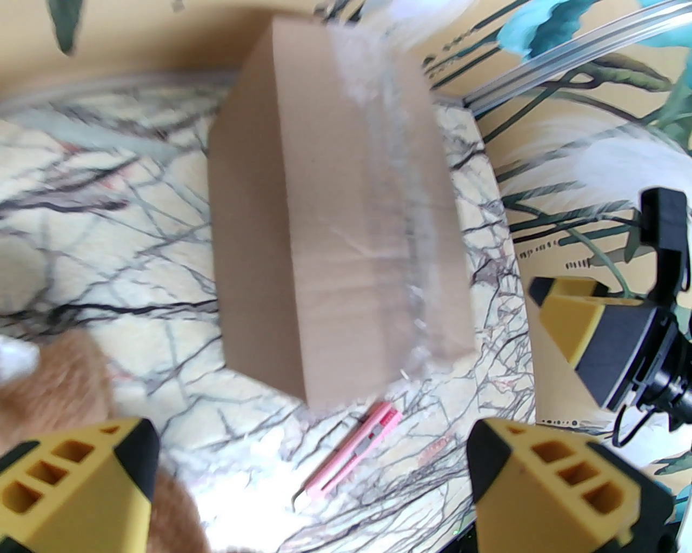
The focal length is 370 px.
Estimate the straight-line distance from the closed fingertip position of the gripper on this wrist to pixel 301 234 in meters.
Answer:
0.100

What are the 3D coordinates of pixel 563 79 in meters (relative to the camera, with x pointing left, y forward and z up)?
(-0.439, 0.443, 0.328)

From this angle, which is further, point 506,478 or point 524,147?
point 524,147

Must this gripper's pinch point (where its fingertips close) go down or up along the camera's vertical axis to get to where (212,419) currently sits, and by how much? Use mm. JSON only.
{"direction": "down", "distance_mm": 92}

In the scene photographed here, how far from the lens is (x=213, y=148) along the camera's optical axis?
0.307 m

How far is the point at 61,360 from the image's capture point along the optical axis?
15.7 cm

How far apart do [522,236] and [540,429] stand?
2.114 ft

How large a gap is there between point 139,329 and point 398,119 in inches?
10.03

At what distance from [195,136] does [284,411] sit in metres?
0.280

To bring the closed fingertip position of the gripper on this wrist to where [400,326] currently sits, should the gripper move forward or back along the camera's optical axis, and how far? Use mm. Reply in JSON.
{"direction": "forward", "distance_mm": 93}

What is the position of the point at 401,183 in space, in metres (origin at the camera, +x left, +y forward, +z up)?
(-0.049, 0.194, 0.045)

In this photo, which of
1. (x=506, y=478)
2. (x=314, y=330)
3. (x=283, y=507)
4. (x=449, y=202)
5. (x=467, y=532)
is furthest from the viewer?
(x=467, y=532)

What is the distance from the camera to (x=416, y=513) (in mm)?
386

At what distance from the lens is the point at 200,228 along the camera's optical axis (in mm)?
315

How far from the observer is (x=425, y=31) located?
0.368 m

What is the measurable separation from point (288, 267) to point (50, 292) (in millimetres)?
219

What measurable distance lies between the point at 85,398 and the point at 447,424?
437mm

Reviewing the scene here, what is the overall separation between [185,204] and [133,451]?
0.265 metres

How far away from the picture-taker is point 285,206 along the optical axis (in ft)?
0.573

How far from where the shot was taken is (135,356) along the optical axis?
0.882 feet

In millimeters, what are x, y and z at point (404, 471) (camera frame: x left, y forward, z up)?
(-113, 386, -258)

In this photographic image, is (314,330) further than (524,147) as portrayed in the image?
No

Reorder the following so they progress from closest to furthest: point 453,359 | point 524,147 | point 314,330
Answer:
point 314,330 < point 453,359 < point 524,147

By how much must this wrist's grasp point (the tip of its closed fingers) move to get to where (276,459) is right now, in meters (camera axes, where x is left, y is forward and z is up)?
(0.031, 0.221, -0.144)

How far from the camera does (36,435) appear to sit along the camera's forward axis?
11.3cm

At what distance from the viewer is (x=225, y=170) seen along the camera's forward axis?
10.51 inches
